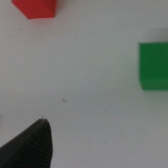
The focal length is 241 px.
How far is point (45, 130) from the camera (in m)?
0.107
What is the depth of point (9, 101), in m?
0.377
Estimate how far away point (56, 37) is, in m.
0.396
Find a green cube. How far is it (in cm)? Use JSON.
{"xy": [159, 65], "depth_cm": 29.6}
